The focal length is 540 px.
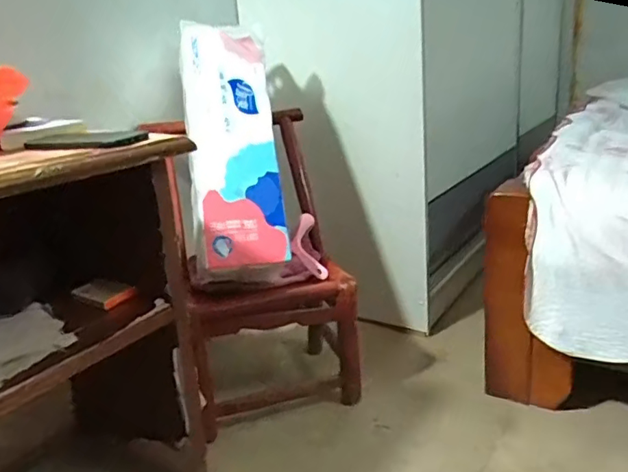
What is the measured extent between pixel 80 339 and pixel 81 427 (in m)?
0.498

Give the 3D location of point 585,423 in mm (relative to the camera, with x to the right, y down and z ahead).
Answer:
(570, 393, 1138)

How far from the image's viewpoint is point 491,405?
1.227 metres

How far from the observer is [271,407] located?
124.5 centimetres

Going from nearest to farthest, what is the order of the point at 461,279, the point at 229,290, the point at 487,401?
1. the point at 229,290
2. the point at 487,401
3. the point at 461,279

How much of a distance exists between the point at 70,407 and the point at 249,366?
0.429 meters

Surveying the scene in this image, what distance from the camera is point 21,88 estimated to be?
2.926ft

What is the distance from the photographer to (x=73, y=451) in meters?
1.194

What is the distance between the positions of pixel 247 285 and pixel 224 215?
0.150m

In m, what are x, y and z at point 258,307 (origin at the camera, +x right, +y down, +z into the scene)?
(-0.118, 0.150, 1.147)

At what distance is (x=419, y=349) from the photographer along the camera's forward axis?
1.433 meters

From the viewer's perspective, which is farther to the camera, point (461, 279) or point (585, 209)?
point (461, 279)

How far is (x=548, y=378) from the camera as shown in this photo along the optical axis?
1164 millimetres

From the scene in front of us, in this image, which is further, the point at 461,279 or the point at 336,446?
the point at 461,279

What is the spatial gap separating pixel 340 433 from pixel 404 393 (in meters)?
0.209

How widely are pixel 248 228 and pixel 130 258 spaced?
277mm

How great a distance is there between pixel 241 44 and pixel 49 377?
757mm

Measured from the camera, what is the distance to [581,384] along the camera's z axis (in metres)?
1.124

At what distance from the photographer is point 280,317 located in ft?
3.789

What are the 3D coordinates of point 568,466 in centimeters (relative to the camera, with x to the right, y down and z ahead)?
(48.0, 43.5, 102.2)

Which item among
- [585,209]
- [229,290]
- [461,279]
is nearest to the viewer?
[585,209]

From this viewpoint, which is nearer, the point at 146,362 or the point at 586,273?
the point at 586,273

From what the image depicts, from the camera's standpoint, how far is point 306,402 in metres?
1.242
